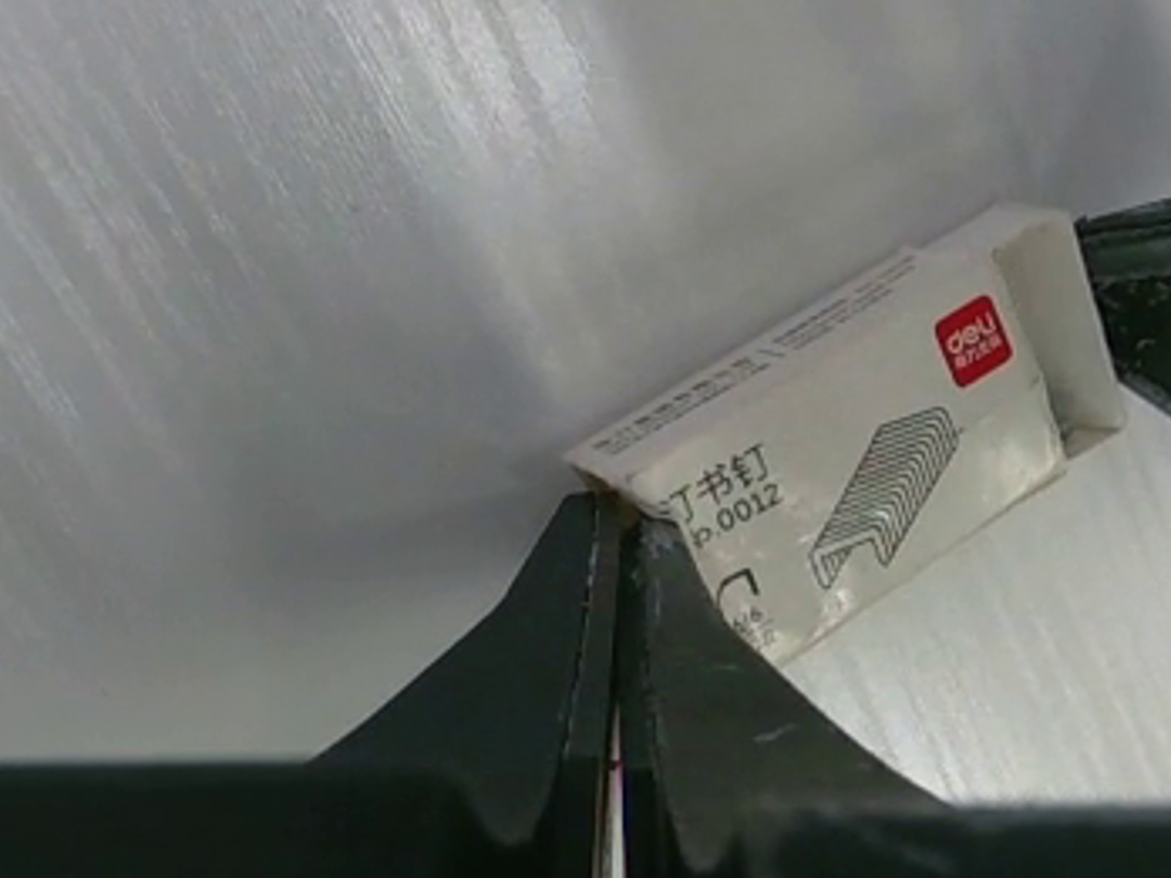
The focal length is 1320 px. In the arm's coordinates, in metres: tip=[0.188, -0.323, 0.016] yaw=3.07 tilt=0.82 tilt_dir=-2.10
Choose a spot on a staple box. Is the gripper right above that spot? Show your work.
Staple box: at (859, 442)
Spot straight below the gripper: (603, 534)
Offset right in the image ≈ 0.022 m
Offset up in the image ≈ 0.013 m
Image right, in the arm's axes = (cos(yaw), sin(yaw)) = (cos(3.07), sin(3.07)) = (-0.997, 0.072)
Image up, in the arm's axes = (-sin(yaw), cos(yaw)) = (-0.072, -0.997)
Move = offset right × image right + offset up × image up = 0.022 × (-0.997, 0.072) + 0.013 × (-0.072, -0.997) = (-0.023, -0.011) m
Goal = tip + move = (0.188, -0.323) + (-0.023, -0.011) = (0.165, -0.334) m
Distance to move = √((-0.023)² + (-0.011)²) = 0.025 m
Lined up (within 0.02 m)? 0.025 ≥ 0.02, so no
